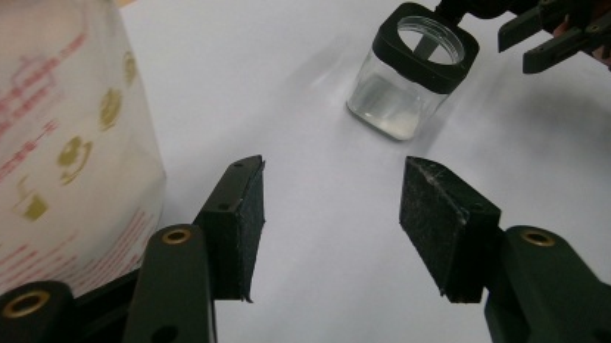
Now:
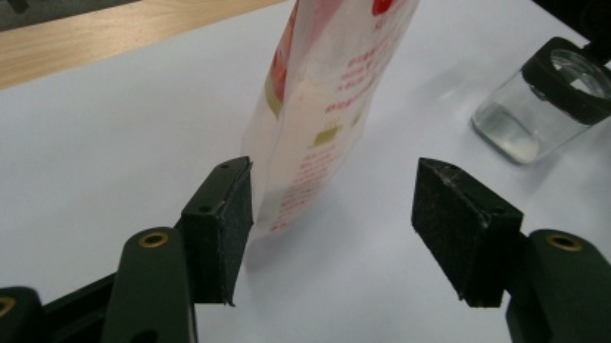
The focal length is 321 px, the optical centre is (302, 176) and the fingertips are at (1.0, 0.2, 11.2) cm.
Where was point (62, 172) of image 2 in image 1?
out of view
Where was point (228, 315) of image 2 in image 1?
out of view
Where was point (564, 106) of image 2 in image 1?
[418, 80]
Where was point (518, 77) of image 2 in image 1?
[373, 55]
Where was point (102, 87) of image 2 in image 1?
out of view
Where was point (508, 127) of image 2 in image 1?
[388, 102]
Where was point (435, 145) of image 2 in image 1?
[308, 138]
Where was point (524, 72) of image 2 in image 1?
[375, 51]
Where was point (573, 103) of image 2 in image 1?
[424, 76]
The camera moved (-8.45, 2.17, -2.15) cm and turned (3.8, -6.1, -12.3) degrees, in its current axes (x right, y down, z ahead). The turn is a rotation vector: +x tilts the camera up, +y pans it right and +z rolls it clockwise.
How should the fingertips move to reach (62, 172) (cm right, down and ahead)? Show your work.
In image 1: out of view, so can't triangulate
Estimated depth ≈ 20.0 cm
Right of the camera ≈ -15.1 cm
Down from the camera ≈ -0.2 cm
From the fingertips = (right, down, depth) - fingertips = (-15.1, -0.2, 20.0) - (1.0, 0.2, 11.2) = (-16.1, -0.4, 8.8) cm
Between the fingers? no
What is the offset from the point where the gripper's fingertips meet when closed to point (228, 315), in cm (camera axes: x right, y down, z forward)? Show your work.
In image 1: out of view, so can't triangulate
Estimated depth ≈ 18.4 cm
Right of the camera = (x - centre x) × depth / focal length = (228 - 302) × 18.4 / 321 = -4.2 cm
Down from the camera = (y - centre y) × depth / focal length = (315 - 176) × 18.4 / 321 = 8.0 cm
From the fingertips = (right, down, depth) - fingertips = (-4.2, 8.0, 18.4) - (1.0, 0.2, 11.2) = (-5.2, 7.8, 7.2) cm
Between the fingers? no
